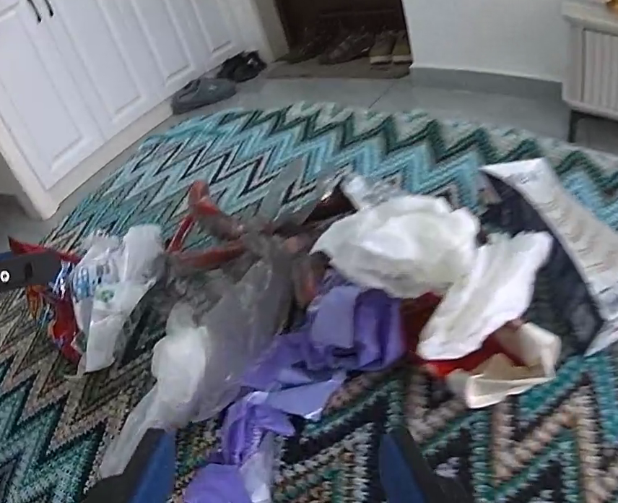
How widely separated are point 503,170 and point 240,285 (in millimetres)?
177

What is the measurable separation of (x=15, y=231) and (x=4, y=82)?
675 mm

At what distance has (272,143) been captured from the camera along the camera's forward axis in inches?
16.58

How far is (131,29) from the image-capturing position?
70.05 inches

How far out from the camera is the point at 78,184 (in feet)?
5.710

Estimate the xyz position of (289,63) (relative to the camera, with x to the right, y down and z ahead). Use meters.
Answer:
(-0.093, -1.039, 2.285)

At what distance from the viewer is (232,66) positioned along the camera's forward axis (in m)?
2.272

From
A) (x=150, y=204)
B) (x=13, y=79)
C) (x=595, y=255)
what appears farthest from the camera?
(x=13, y=79)

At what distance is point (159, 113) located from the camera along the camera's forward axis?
2046 mm

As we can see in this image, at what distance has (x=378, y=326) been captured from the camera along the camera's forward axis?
192 millimetres

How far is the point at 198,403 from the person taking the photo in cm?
20.0

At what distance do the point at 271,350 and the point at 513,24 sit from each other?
1555 mm

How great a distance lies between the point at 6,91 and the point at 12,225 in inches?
25.93

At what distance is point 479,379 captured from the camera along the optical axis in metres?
0.168

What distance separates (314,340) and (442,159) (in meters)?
0.219

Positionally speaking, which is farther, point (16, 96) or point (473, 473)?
point (16, 96)

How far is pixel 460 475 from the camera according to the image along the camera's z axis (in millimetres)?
161

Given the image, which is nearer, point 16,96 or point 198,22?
point 16,96

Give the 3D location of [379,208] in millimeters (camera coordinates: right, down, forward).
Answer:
(30, -19, 189)

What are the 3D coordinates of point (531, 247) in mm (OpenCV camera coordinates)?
(99, -5, 180)

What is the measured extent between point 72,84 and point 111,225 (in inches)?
63.48

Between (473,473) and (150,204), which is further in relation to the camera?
(150,204)

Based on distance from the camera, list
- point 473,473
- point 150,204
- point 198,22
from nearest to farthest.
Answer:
point 473,473
point 150,204
point 198,22
